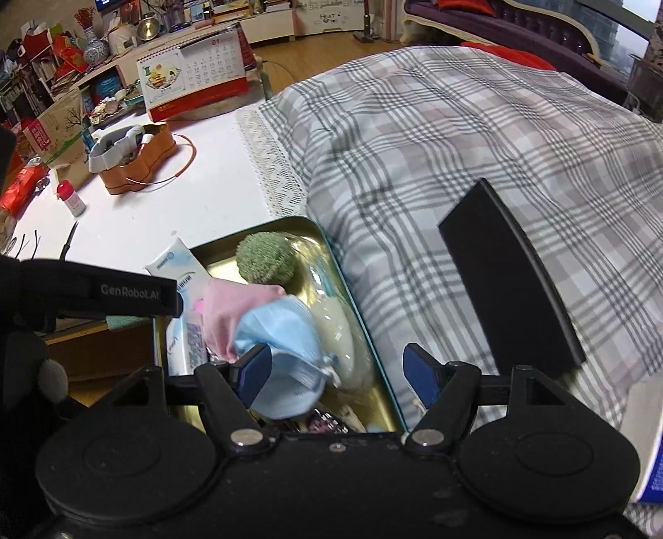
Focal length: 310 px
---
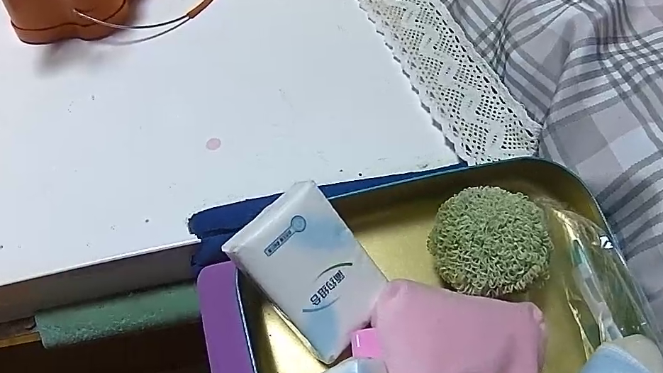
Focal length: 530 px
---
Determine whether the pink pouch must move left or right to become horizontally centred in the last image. Left.
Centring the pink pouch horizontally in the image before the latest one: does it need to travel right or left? Right.
